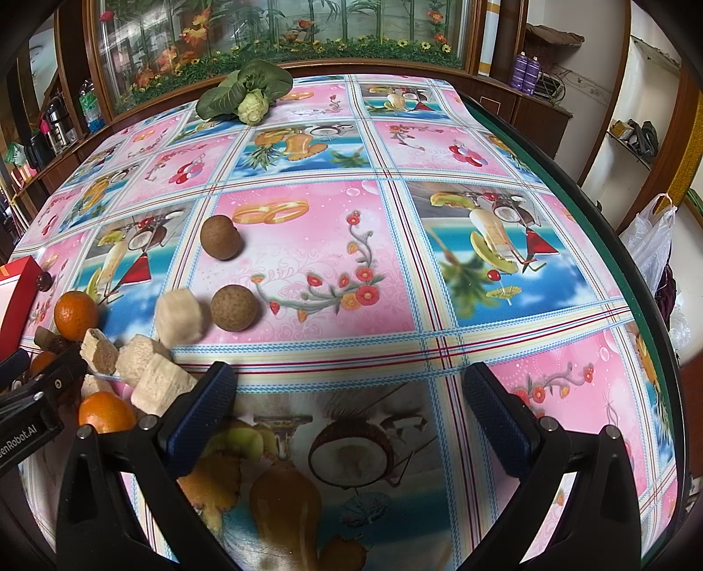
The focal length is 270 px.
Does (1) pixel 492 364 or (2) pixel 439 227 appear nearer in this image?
(1) pixel 492 364

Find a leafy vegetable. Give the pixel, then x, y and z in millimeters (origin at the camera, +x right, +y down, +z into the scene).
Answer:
[246, 92], at (-131, -253, 262)

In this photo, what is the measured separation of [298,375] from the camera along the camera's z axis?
0.11 metres

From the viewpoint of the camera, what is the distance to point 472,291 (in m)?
0.14

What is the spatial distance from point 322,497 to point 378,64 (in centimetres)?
126.9

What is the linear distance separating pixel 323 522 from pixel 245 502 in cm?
3.2

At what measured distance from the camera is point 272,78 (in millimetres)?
275

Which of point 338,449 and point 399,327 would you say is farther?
point 399,327

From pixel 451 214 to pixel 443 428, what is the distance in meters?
0.14

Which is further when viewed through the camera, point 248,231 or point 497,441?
point 248,231

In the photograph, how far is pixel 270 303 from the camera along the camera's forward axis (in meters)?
0.13

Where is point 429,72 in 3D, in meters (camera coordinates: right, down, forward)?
(0.353, -0.953, 0.860)

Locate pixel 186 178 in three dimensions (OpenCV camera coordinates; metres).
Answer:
(-0.157, -0.108, 0.213)

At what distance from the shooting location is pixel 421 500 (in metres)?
0.08

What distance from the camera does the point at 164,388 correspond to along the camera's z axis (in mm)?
84

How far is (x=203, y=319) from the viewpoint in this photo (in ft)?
0.41

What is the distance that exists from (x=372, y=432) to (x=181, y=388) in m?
0.08

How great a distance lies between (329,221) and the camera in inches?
6.65
